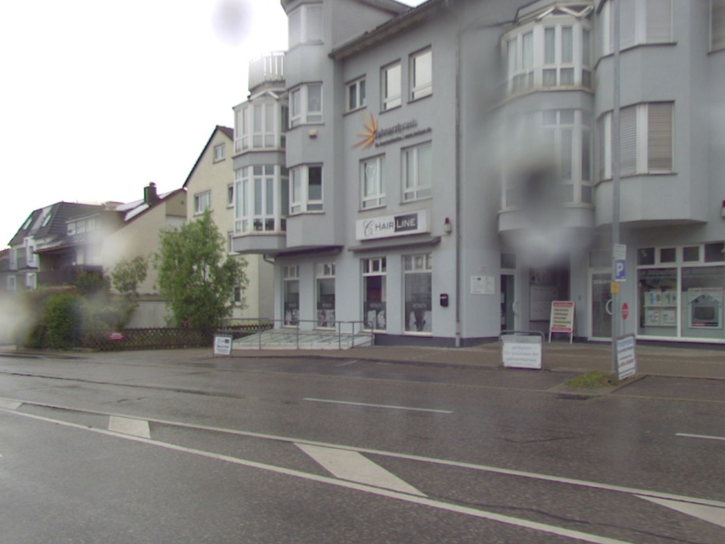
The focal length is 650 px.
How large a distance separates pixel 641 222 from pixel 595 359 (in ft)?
12.1

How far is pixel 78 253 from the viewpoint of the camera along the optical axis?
4930 centimetres

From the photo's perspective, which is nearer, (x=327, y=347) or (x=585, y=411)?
(x=585, y=411)

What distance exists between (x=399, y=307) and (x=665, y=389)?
33.8 ft

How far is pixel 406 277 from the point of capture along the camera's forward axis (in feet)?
67.0

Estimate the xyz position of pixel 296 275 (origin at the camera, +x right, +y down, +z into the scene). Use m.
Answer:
(-2.55, 0.14, 25.45)

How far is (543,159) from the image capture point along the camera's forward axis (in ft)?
56.4

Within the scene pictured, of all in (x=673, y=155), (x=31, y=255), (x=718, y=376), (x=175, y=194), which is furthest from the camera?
(x=31, y=255)

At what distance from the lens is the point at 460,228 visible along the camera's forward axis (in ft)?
60.1

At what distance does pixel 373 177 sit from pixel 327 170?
1675 mm

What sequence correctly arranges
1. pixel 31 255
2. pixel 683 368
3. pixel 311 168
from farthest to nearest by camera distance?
1. pixel 31 255
2. pixel 311 168
3. pixel 683 368

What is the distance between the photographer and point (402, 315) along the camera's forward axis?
2033cm

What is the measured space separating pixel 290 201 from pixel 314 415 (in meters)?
7.65

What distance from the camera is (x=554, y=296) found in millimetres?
20611

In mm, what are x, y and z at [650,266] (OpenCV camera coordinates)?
(7661, -134, 17217)

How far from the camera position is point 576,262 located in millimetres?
18965

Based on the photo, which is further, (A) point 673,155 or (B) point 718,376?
(A) point 673,155

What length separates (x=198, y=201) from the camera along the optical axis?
41.3 metres

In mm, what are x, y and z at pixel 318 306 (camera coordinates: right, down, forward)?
(-1611, 1254, 24131)

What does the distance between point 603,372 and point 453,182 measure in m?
7.61

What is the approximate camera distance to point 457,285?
60.2 ft

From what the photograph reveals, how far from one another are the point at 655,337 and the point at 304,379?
368 inches

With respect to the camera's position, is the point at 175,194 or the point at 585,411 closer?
the point at 585,411
